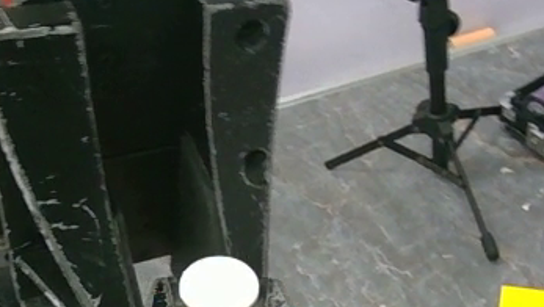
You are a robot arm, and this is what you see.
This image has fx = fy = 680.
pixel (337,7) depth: 792 mm
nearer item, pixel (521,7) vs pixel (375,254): pixel (375,254)
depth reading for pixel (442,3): 517 mm
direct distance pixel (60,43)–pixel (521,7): 806 mm
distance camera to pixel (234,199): 165 mm
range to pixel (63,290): 173 mm
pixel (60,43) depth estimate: 136 mm
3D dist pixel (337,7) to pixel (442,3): 286 mm
